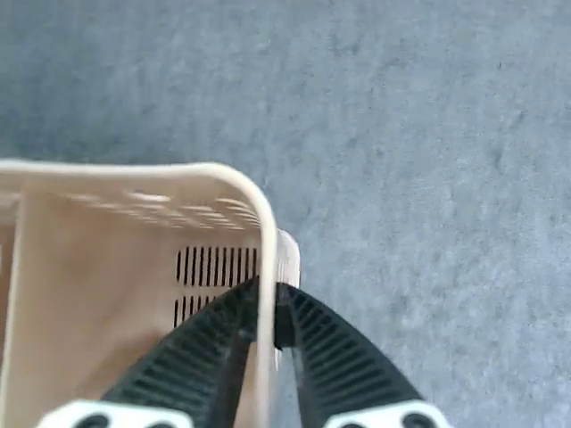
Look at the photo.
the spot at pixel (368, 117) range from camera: 264 millimeters
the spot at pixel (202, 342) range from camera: 97 millimeters
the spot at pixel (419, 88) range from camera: 266 millimeters
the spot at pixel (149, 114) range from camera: 266 millimeters
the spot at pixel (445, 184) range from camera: 257 millimeters
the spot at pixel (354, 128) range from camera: 263 millimeters
